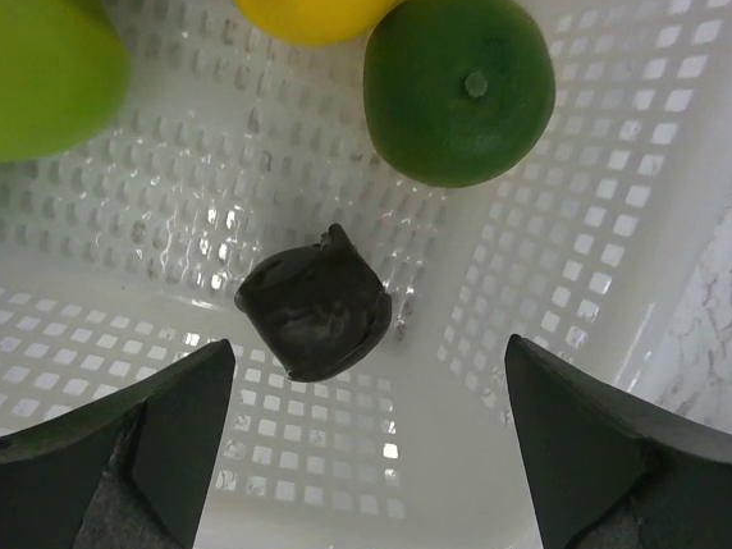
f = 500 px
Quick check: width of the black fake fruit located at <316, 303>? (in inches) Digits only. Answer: 2.0
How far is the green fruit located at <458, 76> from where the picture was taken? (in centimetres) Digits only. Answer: 17.1
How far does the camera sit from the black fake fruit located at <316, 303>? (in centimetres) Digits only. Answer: 19.1
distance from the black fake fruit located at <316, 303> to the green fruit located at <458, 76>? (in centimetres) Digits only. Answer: 9.6
